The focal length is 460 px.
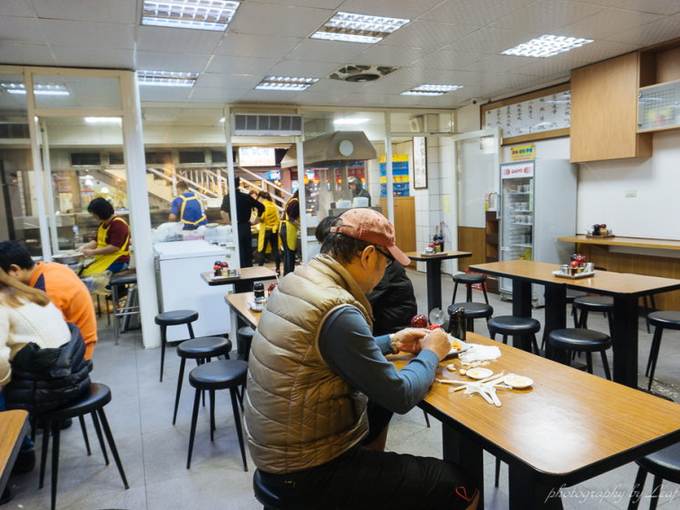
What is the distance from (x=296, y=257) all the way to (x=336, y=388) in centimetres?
704

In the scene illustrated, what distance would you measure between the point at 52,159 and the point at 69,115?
92.2 inches

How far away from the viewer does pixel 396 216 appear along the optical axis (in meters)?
9.39

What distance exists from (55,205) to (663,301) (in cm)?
790

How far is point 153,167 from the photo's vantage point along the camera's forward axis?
830 centimetres

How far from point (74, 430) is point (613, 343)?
3853 mm

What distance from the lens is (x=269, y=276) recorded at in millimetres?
4187

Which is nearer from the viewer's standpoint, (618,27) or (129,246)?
(618,27)

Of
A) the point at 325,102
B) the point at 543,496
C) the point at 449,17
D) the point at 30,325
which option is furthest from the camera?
the point at 325,102

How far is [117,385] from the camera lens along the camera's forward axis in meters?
3.95

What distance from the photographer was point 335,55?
4.82 metres

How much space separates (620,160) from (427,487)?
563 centimetres

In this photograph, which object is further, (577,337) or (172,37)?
(172,37)

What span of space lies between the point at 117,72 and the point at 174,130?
3.16m

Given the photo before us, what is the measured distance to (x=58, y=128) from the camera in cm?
666

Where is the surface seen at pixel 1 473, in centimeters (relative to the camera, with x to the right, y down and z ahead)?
(-94, 61, 128)

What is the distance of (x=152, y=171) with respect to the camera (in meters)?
8.29

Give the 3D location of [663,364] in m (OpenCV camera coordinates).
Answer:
(2.71, 0.92, 3.86)

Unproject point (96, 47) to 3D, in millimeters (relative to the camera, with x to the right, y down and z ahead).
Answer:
(-2177, -1860, 4150)

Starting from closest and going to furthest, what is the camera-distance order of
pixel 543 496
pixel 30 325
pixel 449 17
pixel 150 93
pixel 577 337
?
1. pixel 543 496
2. pixel 30 325
3. pixel 577 337
4. pixel 449 17
5. pixel 150 93

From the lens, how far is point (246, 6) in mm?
3514

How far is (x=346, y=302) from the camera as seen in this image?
54.9 inches

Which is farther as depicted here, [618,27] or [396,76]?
[396,76]
